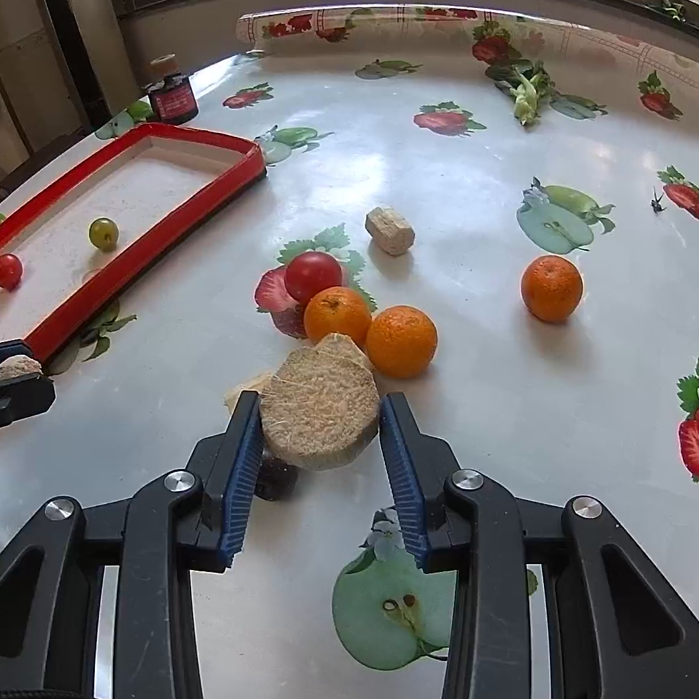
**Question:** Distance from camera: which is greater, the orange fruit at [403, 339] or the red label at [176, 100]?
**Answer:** The red label.

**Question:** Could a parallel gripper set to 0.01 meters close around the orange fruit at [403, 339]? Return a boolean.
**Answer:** False

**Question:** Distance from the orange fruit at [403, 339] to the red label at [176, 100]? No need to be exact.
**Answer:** Roughly 44 centimeters.

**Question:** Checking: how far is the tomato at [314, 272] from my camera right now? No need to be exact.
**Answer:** Roughly 22 centimeters.

